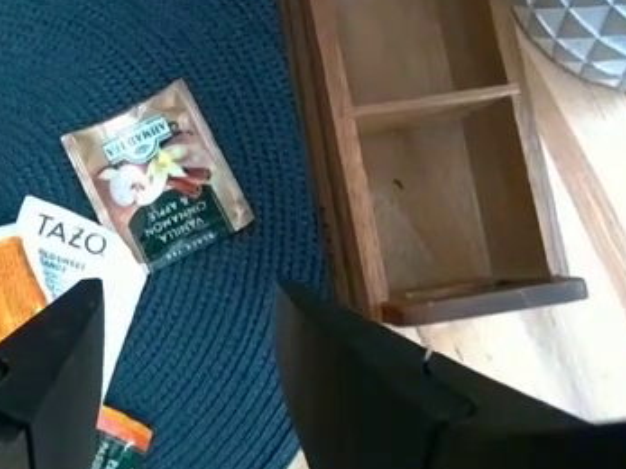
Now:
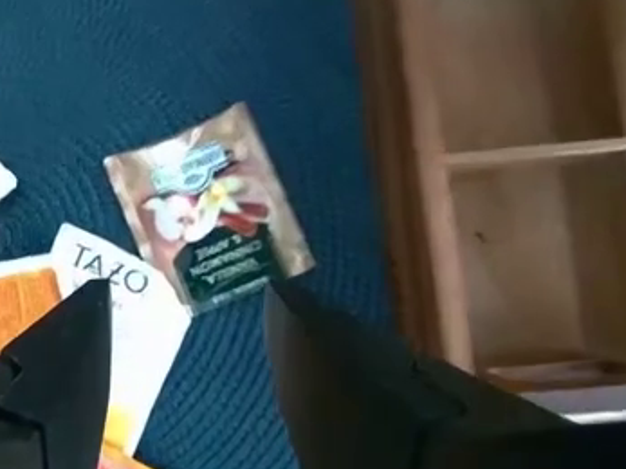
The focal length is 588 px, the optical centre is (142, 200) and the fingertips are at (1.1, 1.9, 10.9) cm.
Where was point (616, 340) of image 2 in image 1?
[510, 261]
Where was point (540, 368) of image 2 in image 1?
[446, 290]
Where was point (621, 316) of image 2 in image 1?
[514, 241]
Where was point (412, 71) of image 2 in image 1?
[320, 36]
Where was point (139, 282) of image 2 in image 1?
[99, 244]
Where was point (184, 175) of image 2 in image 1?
[134, 146]
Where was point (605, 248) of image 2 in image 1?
[498, 181]
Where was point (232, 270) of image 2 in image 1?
[181, 229]
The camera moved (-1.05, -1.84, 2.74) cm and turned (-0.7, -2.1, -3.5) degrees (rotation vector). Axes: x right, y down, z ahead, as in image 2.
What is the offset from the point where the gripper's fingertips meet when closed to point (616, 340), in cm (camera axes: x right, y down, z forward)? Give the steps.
Match in image 1: (510, 261)
Lens distortion: small
Without the rotation = (510, 261) rotated by (0.7, 2.1, 3.5) degrees = (536, 279)
Parallax in x = 536 - 616 = -80 px
Pixels from centre = 536 - 142 = 394 px
Depth = (focal length · move right - pixels from centre · move ahead) / parallax = (588 · (-1.05) - 394 · 2.74) / (-80) = (-617.4 - 1079.56) / (-80) = -1696.96 / (-80) = 21.2 cm
Right of the camera ≈ 17.3 cm
Down from the camera ≈ 5.1 cm
From the fingertips = (right, down, depth) - fingertips = (17.3, 5.1, 21.2) - (1.1, 1.9, 10.9) = (16.2, 3.2, 10.3) cm
Between the fingers? no
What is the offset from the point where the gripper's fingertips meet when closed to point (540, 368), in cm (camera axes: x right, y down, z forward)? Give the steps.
Match in image 1: (446, 290)
Lens distortion: small
Without the rotation = (446, 290) rotated by (0.7, 2.1, 3.5) degrees = (467, 304)
Parallax in x = 467 - 540 = -73 px
Pixels from centre = 467 - 142 = 325 px
Depth = (focal length · move right - pixels from centre · move ahead) / parallax = (588 · (-1.05) - 325 · 2.74) / (-73) = (-617.4 - 890.5) / (-73) = -1507.9 / (-73) = 20.7 cm
Right of the camera ≈ 14.2 cm
Down from the camera ≈ 6.0 cm
From the fingertips = (right, down, depth) - fingertips = (14.2, 6.0, 20.7) - (1.1, 1.9, 10.9) = (13.1, 4.1, 9.8) cm
Between the fingers? no
